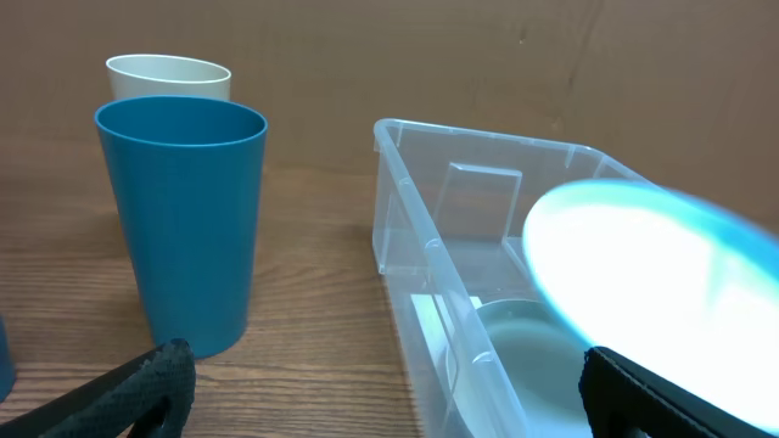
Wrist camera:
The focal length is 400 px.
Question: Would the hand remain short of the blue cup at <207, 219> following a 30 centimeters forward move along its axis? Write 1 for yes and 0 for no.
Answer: 0

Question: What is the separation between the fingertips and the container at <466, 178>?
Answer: 38.3 centimeters

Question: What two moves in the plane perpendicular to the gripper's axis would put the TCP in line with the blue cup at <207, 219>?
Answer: 10.4 centimeters to the left; 2.6 centimeters down

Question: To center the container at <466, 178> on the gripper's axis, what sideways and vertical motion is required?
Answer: 8.7 centimeters to the right; 8.6 centimeters down

